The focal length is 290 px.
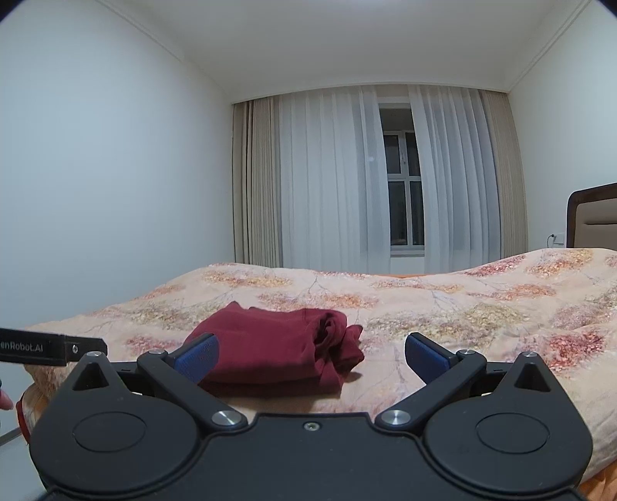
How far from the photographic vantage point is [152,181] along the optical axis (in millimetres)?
1772

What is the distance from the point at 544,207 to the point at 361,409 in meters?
2.851

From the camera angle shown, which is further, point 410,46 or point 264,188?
point 264,188

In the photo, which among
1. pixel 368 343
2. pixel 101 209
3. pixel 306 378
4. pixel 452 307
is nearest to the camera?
pixel 306 378

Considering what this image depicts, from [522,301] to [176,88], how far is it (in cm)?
261.8

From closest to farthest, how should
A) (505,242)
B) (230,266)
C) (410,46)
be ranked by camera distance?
(230,266), (410,46), (505,242)

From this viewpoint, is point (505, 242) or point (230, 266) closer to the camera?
point (230, 266)

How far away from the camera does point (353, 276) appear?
941 millimetres

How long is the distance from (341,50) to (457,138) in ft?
4.892

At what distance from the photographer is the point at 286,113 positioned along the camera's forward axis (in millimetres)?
2906

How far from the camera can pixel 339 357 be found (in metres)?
0.316

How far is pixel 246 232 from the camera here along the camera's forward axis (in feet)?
10.033

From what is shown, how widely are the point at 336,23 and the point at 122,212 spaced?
219.4 centimetres

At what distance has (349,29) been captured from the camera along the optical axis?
1837mm

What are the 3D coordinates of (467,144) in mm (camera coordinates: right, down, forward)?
(1627, -1279, 2546)

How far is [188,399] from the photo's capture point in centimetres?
6.2

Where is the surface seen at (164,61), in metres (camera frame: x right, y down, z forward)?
(-1.192, -1.631, 1.651)

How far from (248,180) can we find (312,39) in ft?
5.401

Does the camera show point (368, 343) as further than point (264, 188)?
No

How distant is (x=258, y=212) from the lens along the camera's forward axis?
9.916 ft

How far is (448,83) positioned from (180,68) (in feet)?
8.691

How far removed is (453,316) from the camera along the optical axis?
526 millimetres

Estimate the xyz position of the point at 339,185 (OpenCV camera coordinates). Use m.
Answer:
(0.266, -0.822, 2.882)
